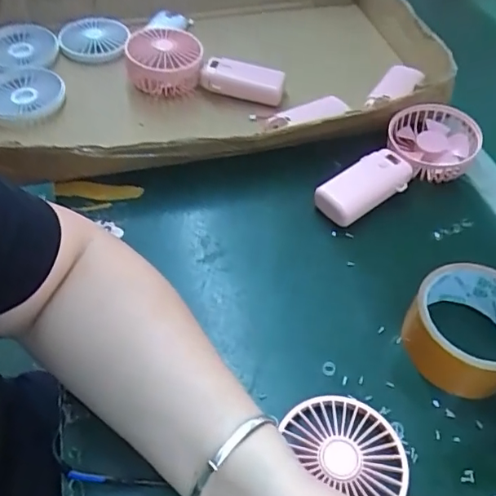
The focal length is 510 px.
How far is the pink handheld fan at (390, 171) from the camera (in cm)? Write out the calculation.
Endpoints: (314, 201), (480, 128)
Real size: about 17.9 cm
Size in pixels = sqrt((480 - 314)^2 + (201 - 128)^2) = 181 px
Depth = focal length * real size / size in pixels = 510 * 17.9 / 181 = 50.4 cm
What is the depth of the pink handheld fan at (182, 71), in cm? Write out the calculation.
Endpoints: (125, 58), (284, 73)
Real size: about 17.9 cm
Size in pixels = sqrt((284 - 125)^2 + (73 - 58)^2) = 160 px
Depth = focal length * real size / size in pixels = 510 * 17.9 / 160 = 57.1 cm
